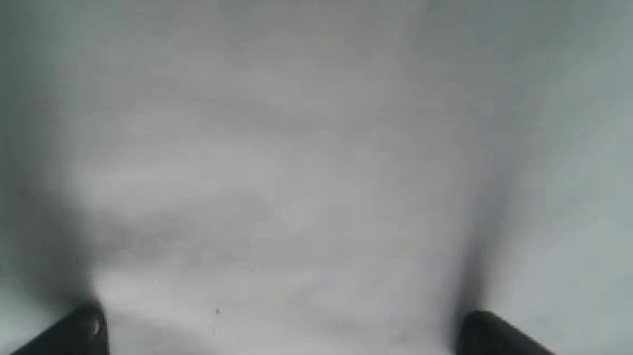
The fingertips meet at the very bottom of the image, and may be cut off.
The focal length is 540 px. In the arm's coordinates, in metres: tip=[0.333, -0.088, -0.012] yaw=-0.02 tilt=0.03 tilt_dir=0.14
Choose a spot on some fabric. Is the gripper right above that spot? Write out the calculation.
Fabric: at (248, 152)
Spot straight below the gripper: (279, 321)
Error right in the picture ≈ -0.007 m
Error up in the picture ≈ 0.041 m
Picture right, in the arm's axes = (cos(yaw), sin(yaw)) = (cos(-0.02), sin(-0.02)) = (1.000, -0.020)
Picture up, in the arm's axes = (-sin(yaw), cos(yaw)) = (0.020, 1.000)
Move = error right * picture right + error up * picture up = -0.007 * (1.000, -0.020) + 0.041 * (0.020, 1.000) = (-0.006, 0.041) m
New position = tip + move = (0.333, -0.088) + (-0.006, 0.041) = (0.327, -0.047) m
Length of the move = sqrt((-0.006)^2 + 0.041^2) = 0.041 m
Lined up (within 0.02 m)? 0.041 >= 0.02, so no
